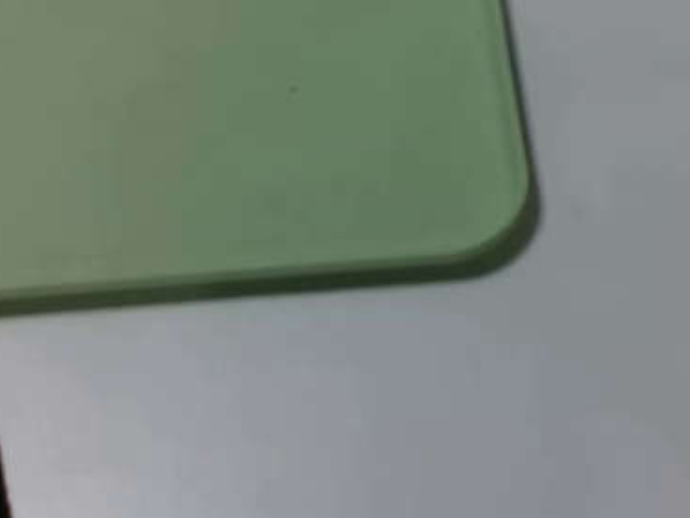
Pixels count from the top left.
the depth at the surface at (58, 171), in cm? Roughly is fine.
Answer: 43 cm
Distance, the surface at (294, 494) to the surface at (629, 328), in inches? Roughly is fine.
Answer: 5 in
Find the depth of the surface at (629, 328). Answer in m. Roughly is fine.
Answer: 0.39 m
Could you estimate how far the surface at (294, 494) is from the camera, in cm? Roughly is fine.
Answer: 37 cm
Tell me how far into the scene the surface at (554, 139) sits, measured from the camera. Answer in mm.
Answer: 427 mm
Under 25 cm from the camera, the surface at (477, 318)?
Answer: no
